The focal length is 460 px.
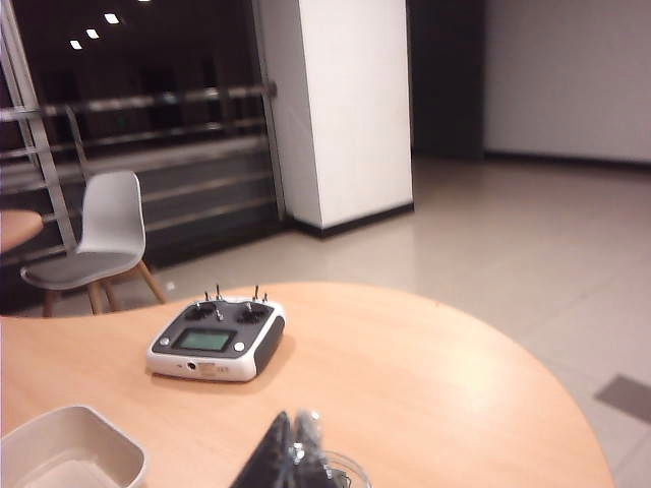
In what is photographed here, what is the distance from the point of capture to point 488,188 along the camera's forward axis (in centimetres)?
449.8

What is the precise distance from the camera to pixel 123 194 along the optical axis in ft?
7.154

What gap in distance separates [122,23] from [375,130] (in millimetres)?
1863

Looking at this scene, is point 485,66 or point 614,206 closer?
point 614,206

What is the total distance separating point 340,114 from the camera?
3359 mm

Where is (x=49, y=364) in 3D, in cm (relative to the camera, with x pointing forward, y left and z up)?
(71.8, 43.6, -18.9)

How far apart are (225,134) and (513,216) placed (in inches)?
91.59

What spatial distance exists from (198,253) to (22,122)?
134.4 cm

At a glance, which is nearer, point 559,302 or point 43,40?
point 559,302

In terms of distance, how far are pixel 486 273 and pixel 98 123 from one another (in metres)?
2.615

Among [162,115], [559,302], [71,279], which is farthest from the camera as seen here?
[162,115]

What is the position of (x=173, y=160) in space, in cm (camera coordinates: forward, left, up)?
(331.3, 112.8, 58.9)

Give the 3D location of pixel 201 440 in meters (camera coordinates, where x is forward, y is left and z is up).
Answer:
(0.528, 0.147, -0.225)

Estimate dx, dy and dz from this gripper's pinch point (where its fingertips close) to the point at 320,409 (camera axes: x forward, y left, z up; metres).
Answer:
(0.463, 0.004, -0.164)

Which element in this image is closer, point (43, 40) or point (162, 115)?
point (43, 40)

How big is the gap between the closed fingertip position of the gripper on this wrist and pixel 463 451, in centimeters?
44.5

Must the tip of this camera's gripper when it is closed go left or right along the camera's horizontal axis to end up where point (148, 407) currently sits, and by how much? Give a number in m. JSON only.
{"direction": "left", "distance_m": 0.225}

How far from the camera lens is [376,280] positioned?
108.17 inches

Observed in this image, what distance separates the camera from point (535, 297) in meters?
2.375

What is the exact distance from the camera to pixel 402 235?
3.485 meters

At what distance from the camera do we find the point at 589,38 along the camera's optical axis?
13.865ft

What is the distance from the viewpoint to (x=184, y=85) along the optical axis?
3273mm

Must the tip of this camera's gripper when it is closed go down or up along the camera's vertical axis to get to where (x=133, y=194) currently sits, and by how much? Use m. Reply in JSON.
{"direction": "up", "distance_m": 0.260}

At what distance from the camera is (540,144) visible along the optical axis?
487.0 centimetres

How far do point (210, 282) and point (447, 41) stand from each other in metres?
3.981

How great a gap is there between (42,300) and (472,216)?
313.2cm

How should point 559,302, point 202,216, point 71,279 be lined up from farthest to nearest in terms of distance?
point 202,216 > point 559,302 > point 71,279
